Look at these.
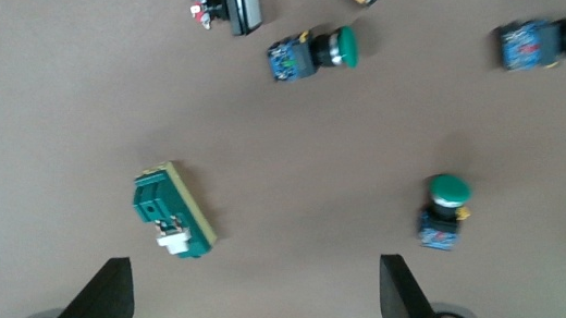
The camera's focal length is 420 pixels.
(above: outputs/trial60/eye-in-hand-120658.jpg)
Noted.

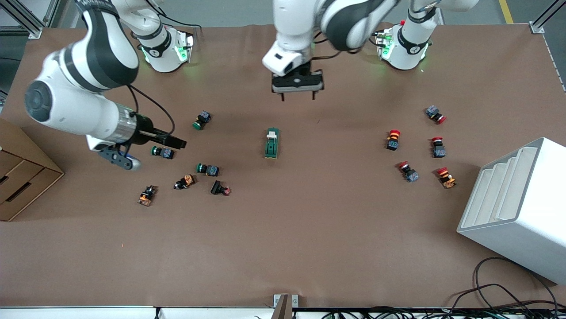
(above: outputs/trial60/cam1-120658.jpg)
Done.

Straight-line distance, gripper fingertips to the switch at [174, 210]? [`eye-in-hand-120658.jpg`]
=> Approximately 337 mm.
